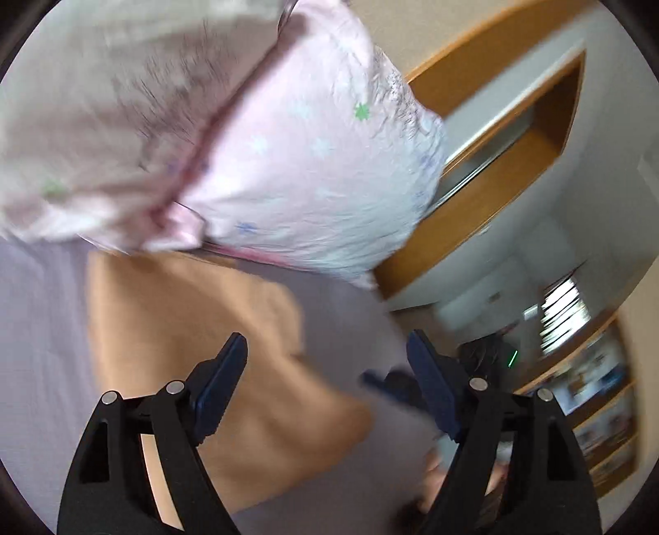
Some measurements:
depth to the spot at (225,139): 193 mm.
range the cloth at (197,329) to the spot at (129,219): 132 mm.
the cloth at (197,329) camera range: 233 mm.
